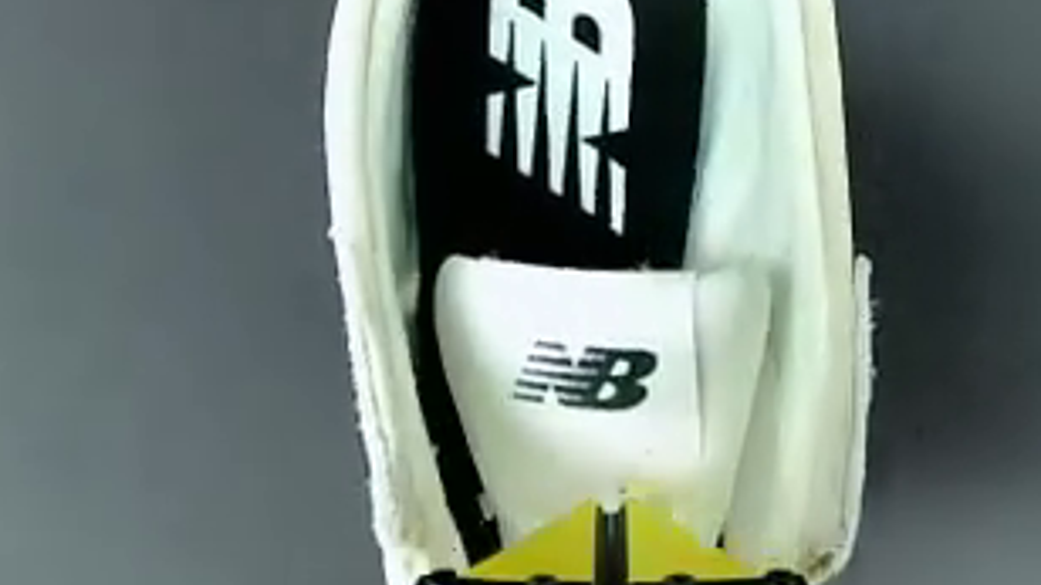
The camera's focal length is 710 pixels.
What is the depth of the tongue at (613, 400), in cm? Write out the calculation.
True size ≈ 4.7 cm
Opposite edges: (454, 400), (752, 400)
Size in pixels = 752 - 454 = 298 px
Distance from the camera = focal length · true size / size in pixels = 710 · 4.7 / 298 = 11.2 cm
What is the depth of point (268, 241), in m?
0.184
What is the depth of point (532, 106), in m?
0.140
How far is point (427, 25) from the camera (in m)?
0.135
